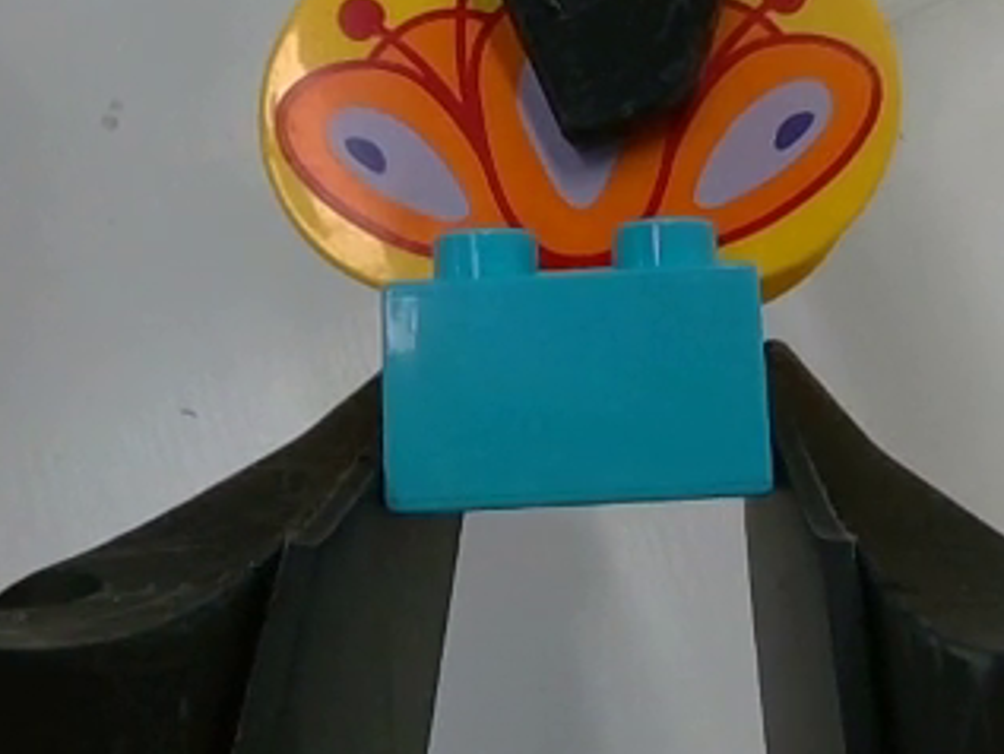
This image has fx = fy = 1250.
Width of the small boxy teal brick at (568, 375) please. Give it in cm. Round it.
2 cm
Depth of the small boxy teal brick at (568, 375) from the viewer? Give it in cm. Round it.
11 cm
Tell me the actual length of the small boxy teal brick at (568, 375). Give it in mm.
33 mm
